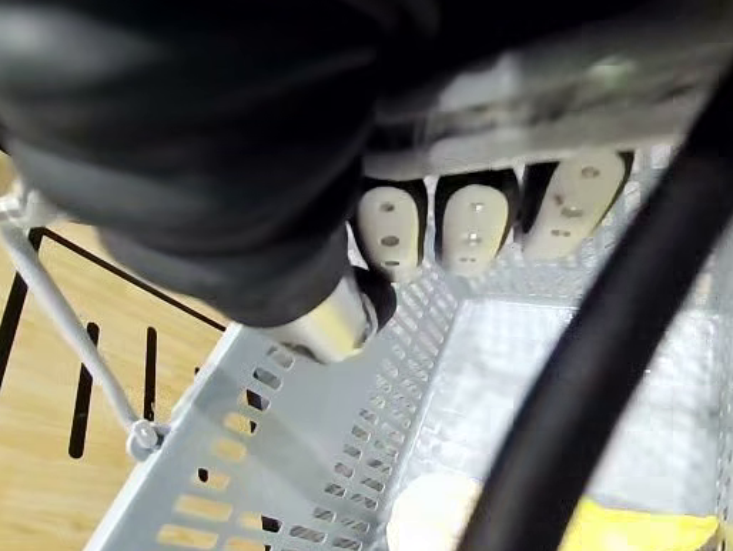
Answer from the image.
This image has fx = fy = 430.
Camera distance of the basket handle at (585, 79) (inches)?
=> 2.3 inches
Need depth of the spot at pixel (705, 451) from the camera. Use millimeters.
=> 249 millimeters
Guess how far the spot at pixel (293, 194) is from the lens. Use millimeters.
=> 61 millimeters
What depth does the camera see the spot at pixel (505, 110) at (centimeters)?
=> 6.4 centimeters
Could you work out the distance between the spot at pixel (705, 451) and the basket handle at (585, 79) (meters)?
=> 0.293 meters
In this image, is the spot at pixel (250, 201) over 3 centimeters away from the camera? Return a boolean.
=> true
